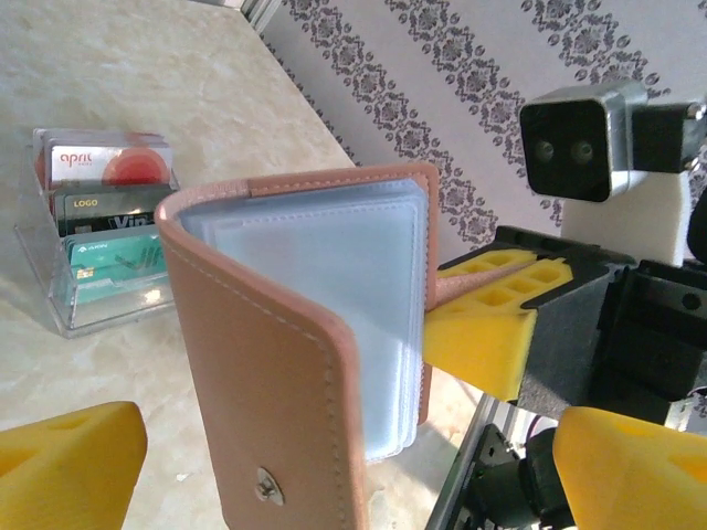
the depth at the point at (367, 42)? I need it in cm.
About 69.9 cm
the depth at the point at (373, 350)? I need it in cm.
About 13.4 cm
the depth at the point at (218, 316)? I need it in cm.
About 9.1 cm
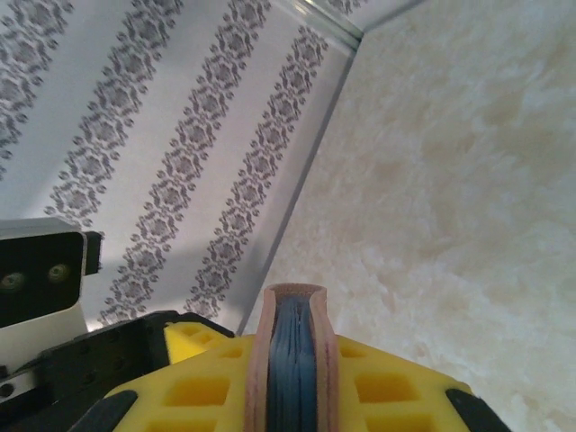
the depth at the point at (292, 388)? I need it in cm.
About 6.6 cm
the depth at the point at (40, 75)? I need it in cm.
About 52.5 cm
the depth at the point at (49, 111)? I need it in cm.
About 53.6 cm
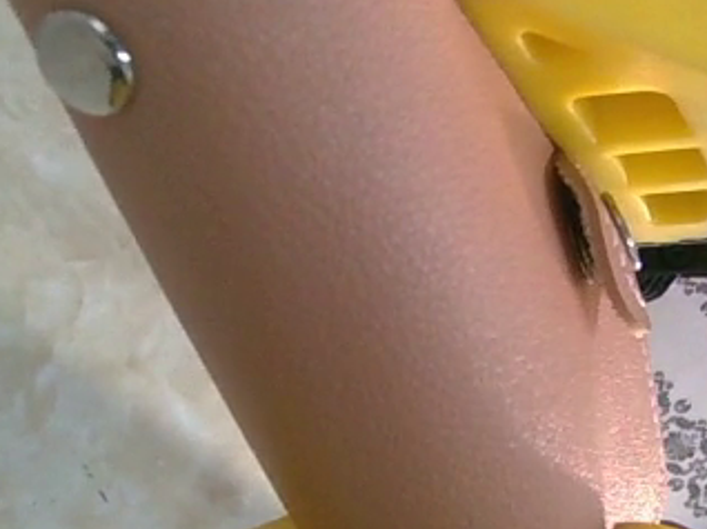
the depth at the point at (45, 492)? I need it in cm.
About 41.3 cm
the depth at the point at (78, 158)? I need it in cm.
About 56.9 cm
the depth at the point at (601, 207)? I need it in cm.
About 9.4 cm
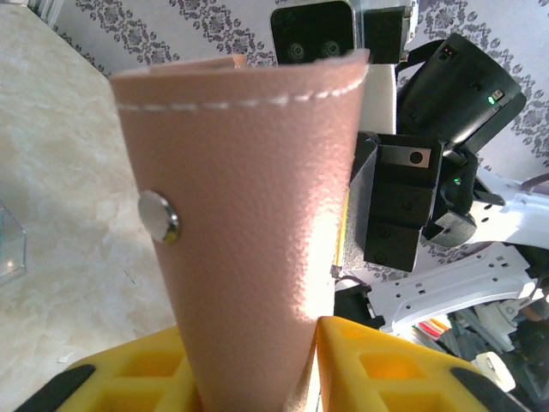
the depth at the point at (148, 366)? I need it in cm.
About 7.1 cm
the depth at the point at (345, 40)? I need it in cm.
About 15.3 cm
the depth at the point at (337, 25)? I need it in cm.
About 15.1 cm
